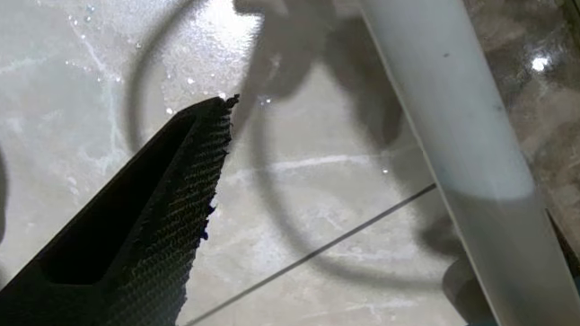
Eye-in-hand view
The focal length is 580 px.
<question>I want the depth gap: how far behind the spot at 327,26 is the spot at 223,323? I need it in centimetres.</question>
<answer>7.2</answer>
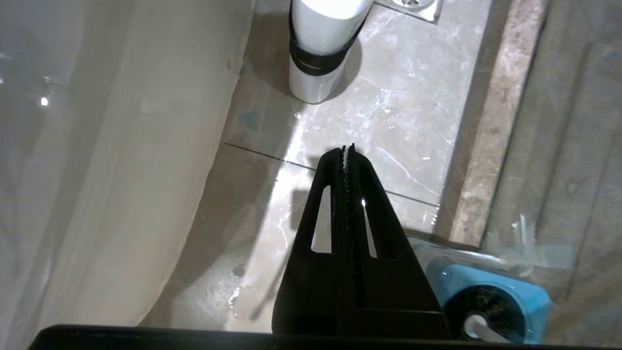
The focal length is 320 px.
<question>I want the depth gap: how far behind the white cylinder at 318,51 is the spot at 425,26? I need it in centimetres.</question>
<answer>18.8</answer>
